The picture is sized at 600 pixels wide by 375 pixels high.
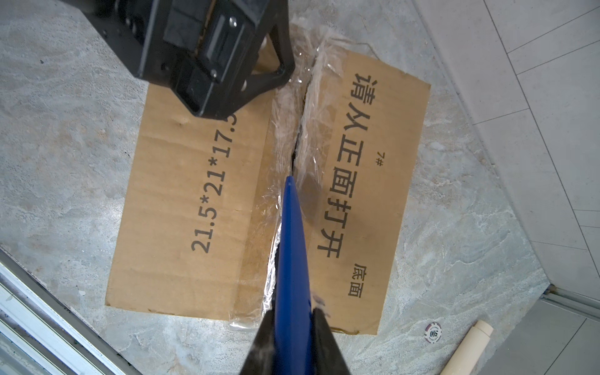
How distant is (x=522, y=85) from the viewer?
1.165ft

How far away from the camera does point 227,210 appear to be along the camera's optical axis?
15.6 centimetres

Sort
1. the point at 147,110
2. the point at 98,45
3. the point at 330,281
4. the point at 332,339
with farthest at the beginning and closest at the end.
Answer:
the point at 98,45 → the point at 330,281 → the point at 147,110 → the point at 332,339

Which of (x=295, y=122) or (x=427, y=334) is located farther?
(x=427, y=334)

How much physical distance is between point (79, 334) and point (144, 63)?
0.381 m

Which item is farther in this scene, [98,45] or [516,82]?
[516,82]

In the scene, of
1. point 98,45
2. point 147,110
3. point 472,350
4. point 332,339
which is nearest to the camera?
point 332,339

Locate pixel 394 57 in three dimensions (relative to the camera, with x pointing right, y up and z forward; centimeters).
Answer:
(18.9, 24.4, 37.7)

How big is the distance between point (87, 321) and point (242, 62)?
39.2cm

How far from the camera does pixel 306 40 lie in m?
0.160

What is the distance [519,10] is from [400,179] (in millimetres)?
366

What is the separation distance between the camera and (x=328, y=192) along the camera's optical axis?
0.168 metres

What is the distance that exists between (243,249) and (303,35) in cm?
15.8

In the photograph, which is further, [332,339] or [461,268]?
[461,268]

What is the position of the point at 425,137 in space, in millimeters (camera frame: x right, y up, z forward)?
(261, 117, 402)

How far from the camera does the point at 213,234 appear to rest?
0.509 feet

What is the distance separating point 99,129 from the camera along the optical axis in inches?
11.16

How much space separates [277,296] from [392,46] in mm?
456

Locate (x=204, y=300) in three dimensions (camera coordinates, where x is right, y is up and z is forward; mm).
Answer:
(-62, -68, 157)

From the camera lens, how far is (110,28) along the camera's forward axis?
0.313 feet

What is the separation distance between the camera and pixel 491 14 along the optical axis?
332mm

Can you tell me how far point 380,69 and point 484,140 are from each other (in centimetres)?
42.3

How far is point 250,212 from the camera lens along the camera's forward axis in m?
0.159
